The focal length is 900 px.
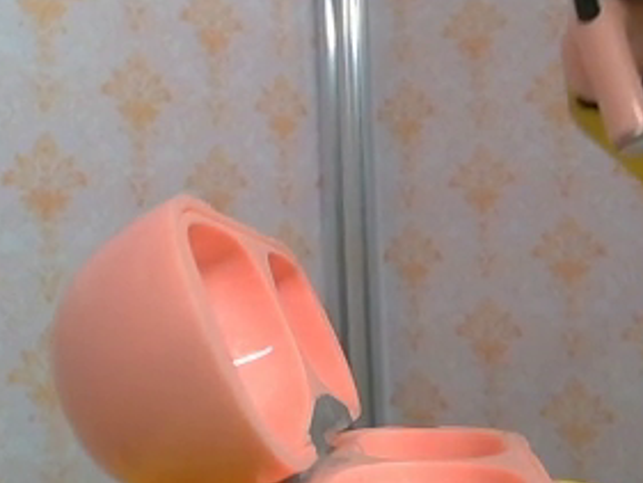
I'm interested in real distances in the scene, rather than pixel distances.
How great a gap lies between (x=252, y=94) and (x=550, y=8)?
0.794 ft

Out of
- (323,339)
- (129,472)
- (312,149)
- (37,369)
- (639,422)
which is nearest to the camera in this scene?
(129,472)

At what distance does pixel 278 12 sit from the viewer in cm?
74.1

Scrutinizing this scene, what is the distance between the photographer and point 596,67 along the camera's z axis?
11.2 centimetres

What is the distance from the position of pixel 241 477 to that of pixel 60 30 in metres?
0.571

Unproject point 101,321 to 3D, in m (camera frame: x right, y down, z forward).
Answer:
(-0.015, 0.006, 0.065)

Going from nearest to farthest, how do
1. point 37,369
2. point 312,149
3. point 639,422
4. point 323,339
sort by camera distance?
point 323,339 < point 37,369 < point 639,422 < point 312,149

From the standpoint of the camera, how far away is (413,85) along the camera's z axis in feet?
2.458

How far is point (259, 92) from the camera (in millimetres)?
724

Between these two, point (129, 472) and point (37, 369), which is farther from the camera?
point (37, 369)

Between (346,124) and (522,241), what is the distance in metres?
0.185

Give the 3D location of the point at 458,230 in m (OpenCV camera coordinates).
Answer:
(0.112, -0.009, 0.725)

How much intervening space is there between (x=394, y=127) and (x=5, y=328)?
0.354 m

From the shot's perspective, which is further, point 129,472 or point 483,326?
point 483,326

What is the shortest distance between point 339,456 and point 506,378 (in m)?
0.647

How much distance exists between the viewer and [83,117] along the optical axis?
60.5 cm

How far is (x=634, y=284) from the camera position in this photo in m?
0.631

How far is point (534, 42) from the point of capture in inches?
26.59

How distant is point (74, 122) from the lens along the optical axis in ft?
1.970

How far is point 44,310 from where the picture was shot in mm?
584

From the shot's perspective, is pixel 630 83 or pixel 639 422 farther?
pixel 639 422

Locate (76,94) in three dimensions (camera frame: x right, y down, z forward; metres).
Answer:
(-0.159, -0.096, 0.602)
